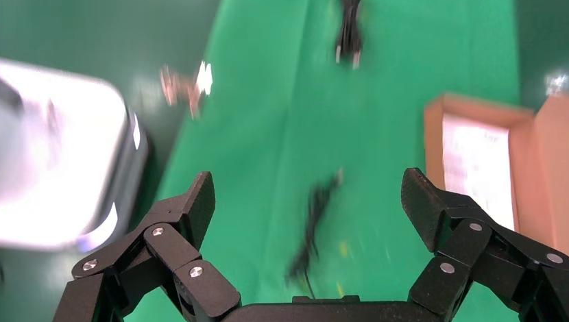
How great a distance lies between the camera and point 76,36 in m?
0.434

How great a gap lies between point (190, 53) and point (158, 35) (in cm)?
5.6

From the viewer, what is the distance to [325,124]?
1.534ft

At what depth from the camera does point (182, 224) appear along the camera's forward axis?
110 millimetres

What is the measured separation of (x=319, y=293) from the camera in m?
0.400

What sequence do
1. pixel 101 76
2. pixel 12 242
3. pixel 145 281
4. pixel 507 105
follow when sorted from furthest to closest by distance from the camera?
pixel 507 105
pixel 101 76
pixel 12 242
pixel 145 281

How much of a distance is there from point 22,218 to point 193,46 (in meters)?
0.313

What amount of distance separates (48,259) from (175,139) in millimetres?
206

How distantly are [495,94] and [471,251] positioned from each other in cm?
60.3

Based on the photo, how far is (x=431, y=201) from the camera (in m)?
0.118

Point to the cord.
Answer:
[313,225]

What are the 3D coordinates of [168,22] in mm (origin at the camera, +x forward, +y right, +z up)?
(464, -179, 215)

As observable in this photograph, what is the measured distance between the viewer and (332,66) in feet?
1.637

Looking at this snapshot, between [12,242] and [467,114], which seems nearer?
[12,242]

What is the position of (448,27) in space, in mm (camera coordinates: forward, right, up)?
(576, 321, 262)

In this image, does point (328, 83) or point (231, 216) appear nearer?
point (231, 216)

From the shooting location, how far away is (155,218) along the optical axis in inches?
4.26

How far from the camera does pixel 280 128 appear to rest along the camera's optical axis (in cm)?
45.1
